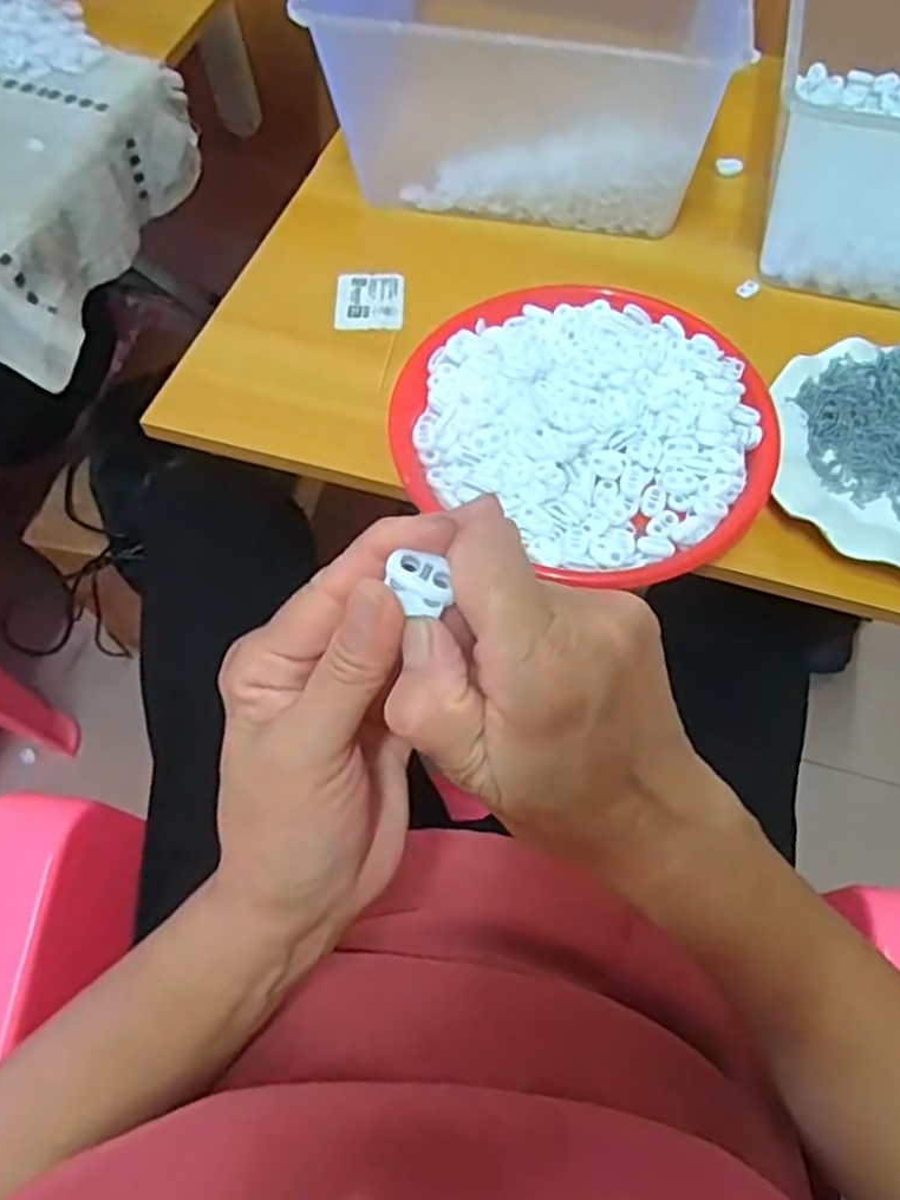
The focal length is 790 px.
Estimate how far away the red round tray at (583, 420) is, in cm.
49.9
